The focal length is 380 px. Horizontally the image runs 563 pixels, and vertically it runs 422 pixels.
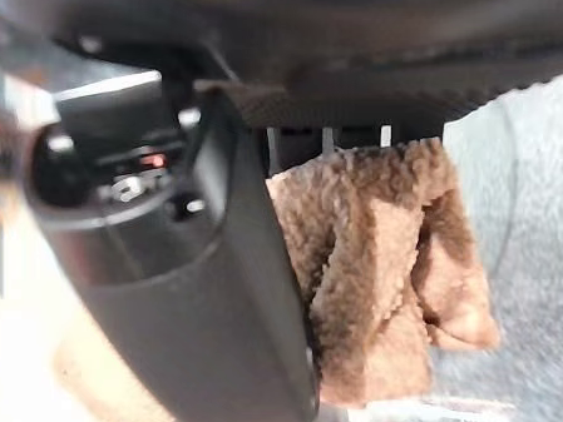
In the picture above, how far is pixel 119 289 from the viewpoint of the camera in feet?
0.214

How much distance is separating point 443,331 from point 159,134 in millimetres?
91

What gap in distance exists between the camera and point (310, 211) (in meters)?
0.106

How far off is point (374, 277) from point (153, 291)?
54mm

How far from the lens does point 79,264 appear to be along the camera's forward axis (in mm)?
64

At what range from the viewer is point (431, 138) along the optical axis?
0.095m

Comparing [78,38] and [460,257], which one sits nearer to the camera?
[78,38]

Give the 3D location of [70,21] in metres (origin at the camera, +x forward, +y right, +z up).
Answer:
(0.054, -0.028, 0.025)

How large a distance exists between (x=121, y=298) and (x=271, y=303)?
30 mm

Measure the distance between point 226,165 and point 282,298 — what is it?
3.4cm

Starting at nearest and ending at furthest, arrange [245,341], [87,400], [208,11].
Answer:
[208,11] → [245,341] → [87,400]

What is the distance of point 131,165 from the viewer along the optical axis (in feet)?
0.218

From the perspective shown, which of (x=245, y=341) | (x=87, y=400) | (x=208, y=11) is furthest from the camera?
(x=87, y=400)

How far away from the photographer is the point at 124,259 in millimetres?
63

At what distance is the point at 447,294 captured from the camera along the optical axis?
0.348 feet

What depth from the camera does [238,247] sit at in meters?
0.070

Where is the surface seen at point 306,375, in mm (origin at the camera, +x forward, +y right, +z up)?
(94, 6, -42)

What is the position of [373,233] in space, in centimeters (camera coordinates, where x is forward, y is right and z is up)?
(9.7, 2.4, -0.6)

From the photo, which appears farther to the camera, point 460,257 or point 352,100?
point 460,257

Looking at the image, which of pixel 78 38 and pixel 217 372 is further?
pixel 217 372

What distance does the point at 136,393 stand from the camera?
5.18 inches

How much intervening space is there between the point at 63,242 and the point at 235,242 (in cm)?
2.6

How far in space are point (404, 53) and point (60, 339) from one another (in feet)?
0.479
